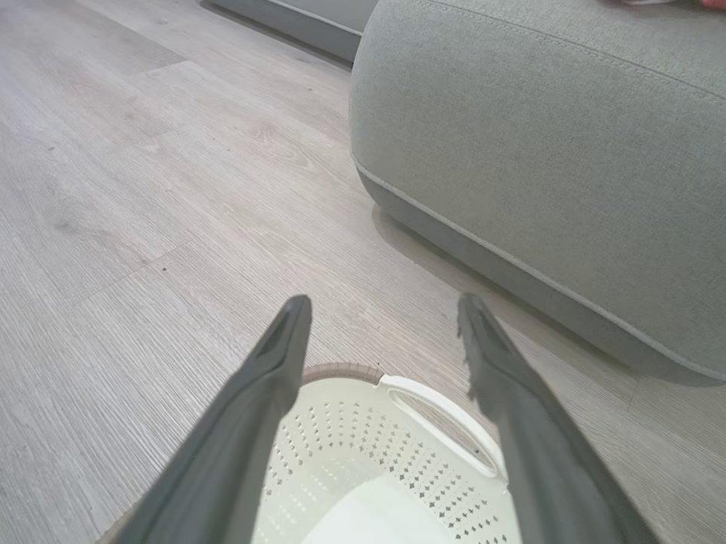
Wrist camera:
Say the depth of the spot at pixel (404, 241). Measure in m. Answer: Approximately 0.631 meters.
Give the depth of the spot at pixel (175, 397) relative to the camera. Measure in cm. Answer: It's about 45.0 centimeters away.
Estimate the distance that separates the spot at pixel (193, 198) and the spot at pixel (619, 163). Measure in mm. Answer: Roughly 647 millimeters.
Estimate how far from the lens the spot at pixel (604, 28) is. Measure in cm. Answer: 30.4 centimeters or so.
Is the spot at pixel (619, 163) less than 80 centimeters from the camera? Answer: yes
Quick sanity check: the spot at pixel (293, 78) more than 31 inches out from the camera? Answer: yes
